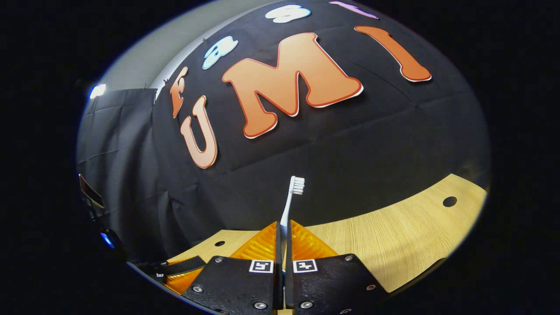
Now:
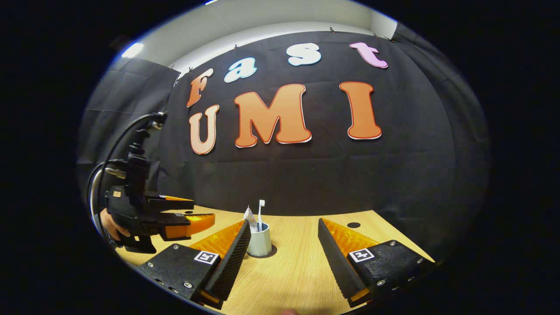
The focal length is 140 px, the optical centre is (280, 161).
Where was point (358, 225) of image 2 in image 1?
[455, 199]
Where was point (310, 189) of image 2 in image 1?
[388, 171]
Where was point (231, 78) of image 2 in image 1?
[210, 63]
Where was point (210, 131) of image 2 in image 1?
[206, 133]
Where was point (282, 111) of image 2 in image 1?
[300, 63]
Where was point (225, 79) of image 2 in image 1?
[204, 67]
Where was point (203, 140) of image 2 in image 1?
[202, 148]
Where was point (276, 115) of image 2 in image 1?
[292, 71]
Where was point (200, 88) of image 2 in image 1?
[179, 91]
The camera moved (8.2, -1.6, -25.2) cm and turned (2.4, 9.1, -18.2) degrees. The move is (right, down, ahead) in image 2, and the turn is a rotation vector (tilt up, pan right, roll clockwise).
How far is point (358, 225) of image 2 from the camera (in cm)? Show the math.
In image 1: (455, 199)
Lens distortion: too large to triangulate
Depth ≈ 41.2 cm
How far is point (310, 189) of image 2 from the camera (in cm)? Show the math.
In image 1: (388, 171)
Lens distortion: too large to triangulate
Depth ≈ 56.9 cm
